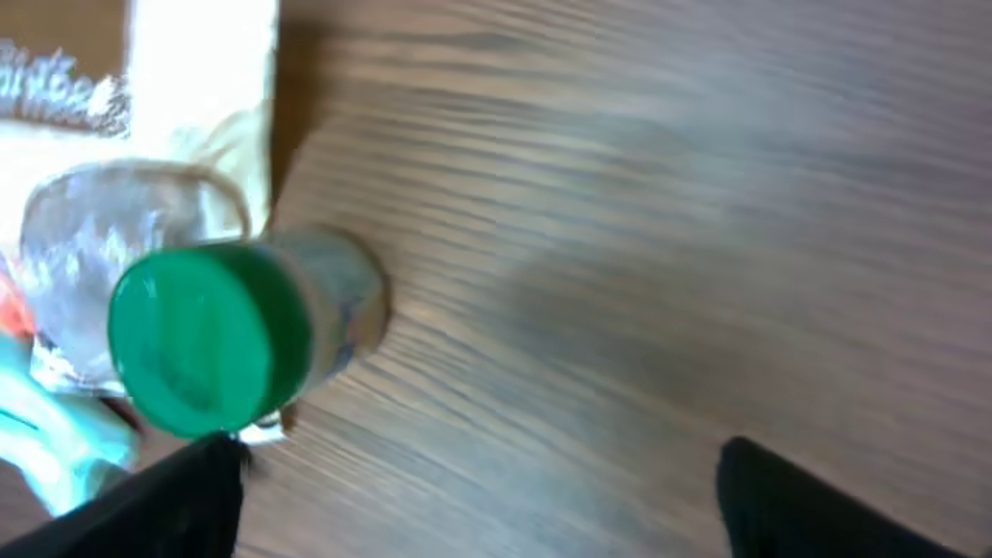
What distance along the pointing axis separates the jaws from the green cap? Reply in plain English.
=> Depth-wise, along the approach, the green cap lies in front of the fingers by 0.066 metres.
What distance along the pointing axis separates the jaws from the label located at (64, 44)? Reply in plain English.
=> Depth-wise, along the approach, the label located at (64, 44) lies in front of the fingers by 0.121 metres.
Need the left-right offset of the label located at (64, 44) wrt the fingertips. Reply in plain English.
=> For the fingers to line up with the label located at (64, 44), the hand should shift 0.152 metres left.
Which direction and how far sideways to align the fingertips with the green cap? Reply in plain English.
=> The off-center distance of the green cap from the gripper centerline is 0.090 metres left.
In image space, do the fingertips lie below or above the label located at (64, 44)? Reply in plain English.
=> The fingertips appear below the label located at (64, 44) in the image.
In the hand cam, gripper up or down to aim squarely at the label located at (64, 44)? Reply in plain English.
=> In the camera picture, the jaws need to travel toward the label located at (64, 44) by going up.
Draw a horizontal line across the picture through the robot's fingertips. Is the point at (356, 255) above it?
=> Yes.
